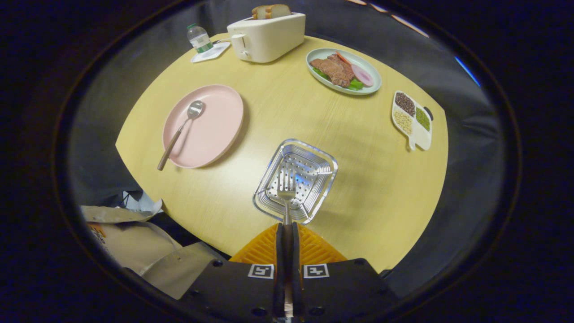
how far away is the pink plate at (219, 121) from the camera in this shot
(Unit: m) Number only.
0.279
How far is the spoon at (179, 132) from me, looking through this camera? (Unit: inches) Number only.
10.0
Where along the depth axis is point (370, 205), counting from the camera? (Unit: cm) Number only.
26.9
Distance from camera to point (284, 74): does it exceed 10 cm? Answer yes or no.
yes
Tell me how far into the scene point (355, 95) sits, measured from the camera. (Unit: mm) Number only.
288
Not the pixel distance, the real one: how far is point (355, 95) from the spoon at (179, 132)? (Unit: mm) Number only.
422
